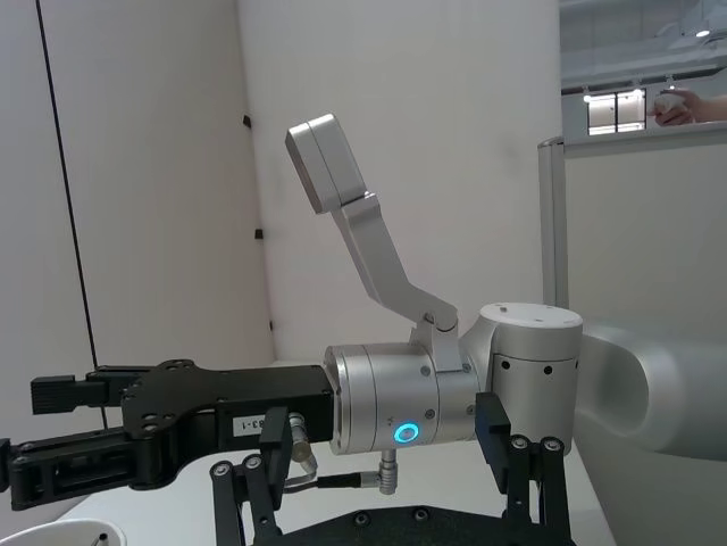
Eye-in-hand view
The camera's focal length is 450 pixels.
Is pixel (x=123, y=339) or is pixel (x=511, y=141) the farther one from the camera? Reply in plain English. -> Pixel (x=511, y=141), it's more distant.
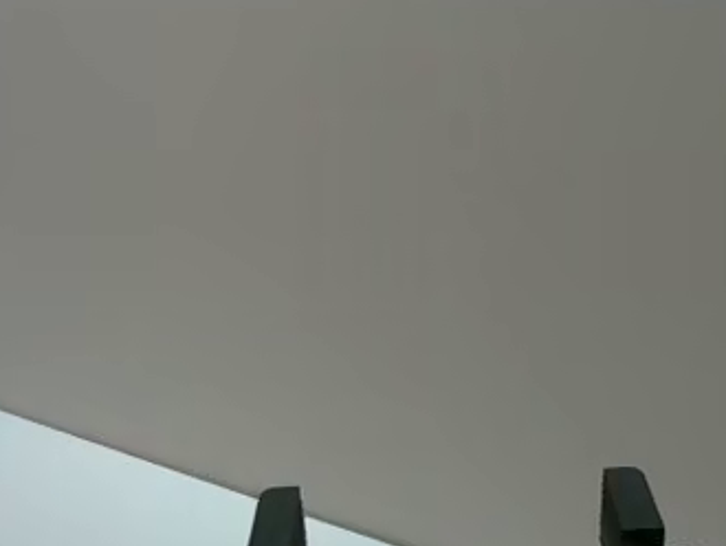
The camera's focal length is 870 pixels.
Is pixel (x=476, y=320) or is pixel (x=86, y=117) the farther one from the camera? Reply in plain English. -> Pixel (x=86, y=117), it's more distant.
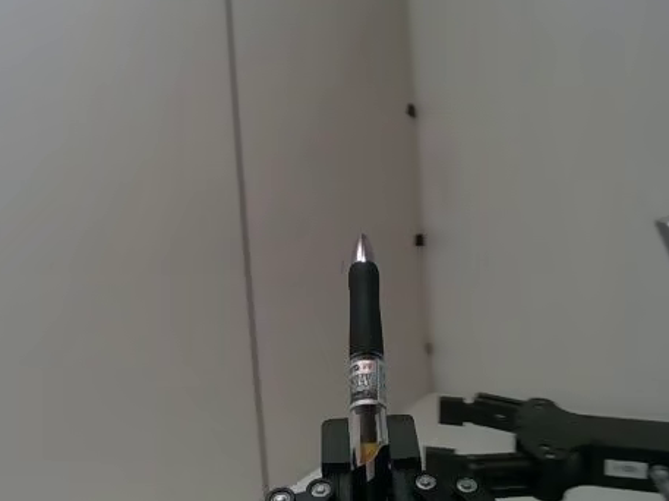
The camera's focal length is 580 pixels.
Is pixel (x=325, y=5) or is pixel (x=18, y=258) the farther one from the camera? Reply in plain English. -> Pixel (x=325, y=5), it's more distant.
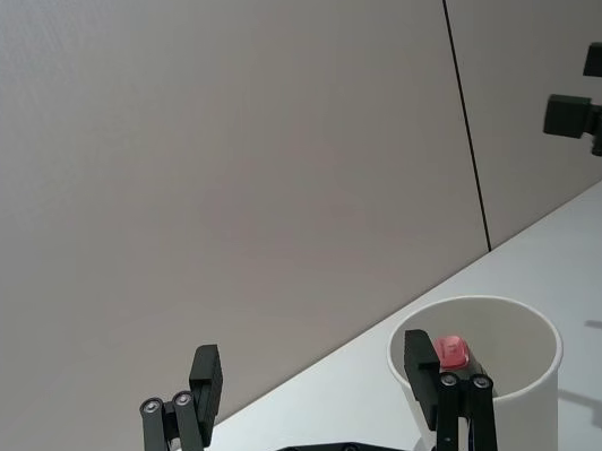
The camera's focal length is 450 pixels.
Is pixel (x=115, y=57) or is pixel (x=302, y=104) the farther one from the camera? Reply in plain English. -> Pixel (x=302, y=104), it's more distant.
